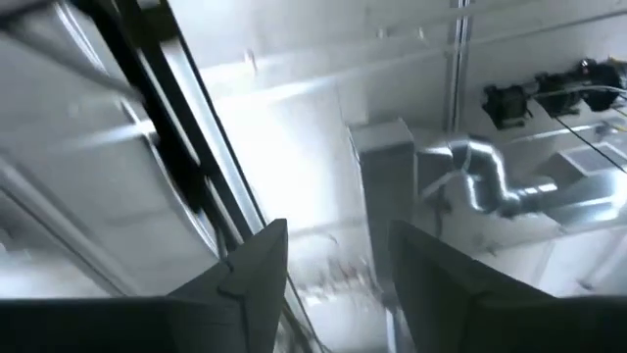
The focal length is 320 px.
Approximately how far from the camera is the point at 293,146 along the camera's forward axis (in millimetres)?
686

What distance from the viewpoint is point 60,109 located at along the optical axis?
20.88 inches

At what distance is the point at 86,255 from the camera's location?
0.689 metres

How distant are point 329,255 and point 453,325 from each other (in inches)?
32.88

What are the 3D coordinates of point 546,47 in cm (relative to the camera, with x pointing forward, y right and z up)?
(61.8, 46.3, 25.7)

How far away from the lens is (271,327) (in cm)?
8.0

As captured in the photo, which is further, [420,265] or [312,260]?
[312,260]

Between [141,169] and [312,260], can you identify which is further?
[312,260]

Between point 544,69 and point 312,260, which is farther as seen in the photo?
point 312,260

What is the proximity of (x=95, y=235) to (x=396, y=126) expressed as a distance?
68.5 centimetres

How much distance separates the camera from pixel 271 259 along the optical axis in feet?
0.254

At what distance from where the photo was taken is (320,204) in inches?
30.73

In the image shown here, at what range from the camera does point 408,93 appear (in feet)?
2.113

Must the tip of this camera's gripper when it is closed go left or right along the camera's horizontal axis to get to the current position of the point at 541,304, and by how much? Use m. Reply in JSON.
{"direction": "right", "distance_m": 0.024}

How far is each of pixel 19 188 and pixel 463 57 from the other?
876mm

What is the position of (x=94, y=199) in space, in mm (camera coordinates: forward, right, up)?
(628, -431, -42)

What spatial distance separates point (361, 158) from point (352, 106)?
0.354 feet

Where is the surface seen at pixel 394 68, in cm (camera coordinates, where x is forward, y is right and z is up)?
(61.3, 16.1, 21.3)

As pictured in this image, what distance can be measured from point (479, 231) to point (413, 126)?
44.0 centimetres

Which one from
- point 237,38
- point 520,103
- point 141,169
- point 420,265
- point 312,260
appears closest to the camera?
point 420,265

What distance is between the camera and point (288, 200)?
0.765m

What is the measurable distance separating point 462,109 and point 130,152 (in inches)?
26.33

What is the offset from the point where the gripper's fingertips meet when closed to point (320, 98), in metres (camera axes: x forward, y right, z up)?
(0.523, 0.009, 0.178)

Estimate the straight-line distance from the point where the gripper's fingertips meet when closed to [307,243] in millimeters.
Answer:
758

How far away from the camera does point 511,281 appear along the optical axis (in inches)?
2.55

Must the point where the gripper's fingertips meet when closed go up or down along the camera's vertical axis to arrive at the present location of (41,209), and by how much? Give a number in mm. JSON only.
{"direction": "down", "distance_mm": 41}

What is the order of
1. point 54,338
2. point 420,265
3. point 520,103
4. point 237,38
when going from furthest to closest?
point 520,103, point 237,38, point 420,265, point 54,338
